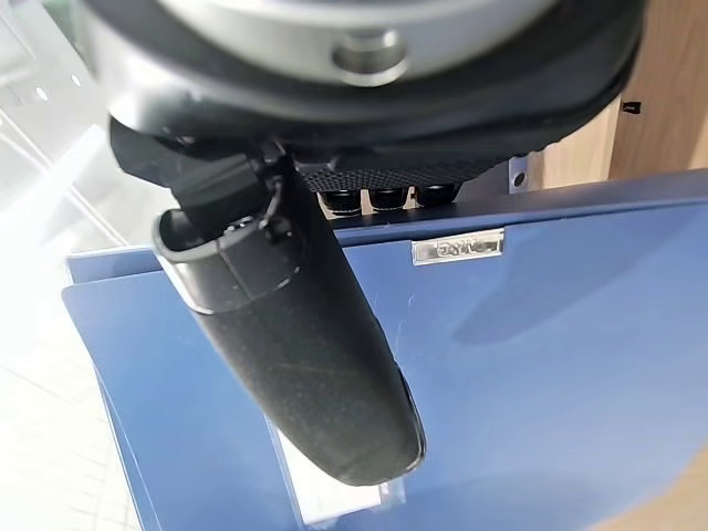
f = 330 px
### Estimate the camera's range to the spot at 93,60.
About 4.7 centimeters

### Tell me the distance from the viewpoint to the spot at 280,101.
About 4.8 centimeters

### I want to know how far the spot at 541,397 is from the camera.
About 14.2 centimeters

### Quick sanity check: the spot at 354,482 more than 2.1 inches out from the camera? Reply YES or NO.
YES

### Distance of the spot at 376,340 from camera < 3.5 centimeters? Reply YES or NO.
NO

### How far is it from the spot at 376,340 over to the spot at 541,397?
About 10.6 centimeters

